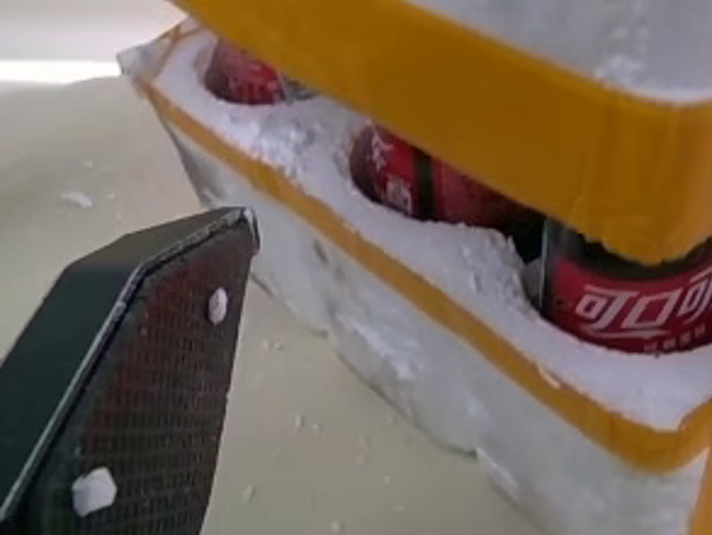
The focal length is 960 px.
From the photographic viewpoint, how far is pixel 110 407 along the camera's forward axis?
7.1cm

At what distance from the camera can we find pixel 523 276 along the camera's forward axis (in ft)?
0.79

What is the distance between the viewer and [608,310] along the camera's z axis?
0.21 metres

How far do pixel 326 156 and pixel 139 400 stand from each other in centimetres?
21.4

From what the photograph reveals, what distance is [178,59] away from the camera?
334 millimetres

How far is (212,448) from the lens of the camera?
0.09 m

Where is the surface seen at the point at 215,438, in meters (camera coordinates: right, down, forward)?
(-0.013, 0.016, 0.091)

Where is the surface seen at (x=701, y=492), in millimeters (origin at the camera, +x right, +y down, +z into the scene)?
(84, 55, 231)

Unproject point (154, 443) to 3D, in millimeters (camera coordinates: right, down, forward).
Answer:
(-16, 14, 77)

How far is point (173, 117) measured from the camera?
0.33m

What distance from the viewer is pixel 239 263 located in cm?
10.0

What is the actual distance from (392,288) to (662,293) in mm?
85

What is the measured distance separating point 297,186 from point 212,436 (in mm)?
192

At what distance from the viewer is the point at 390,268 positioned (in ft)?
0.85

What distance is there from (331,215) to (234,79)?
3.10 inches

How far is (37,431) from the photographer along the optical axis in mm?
66
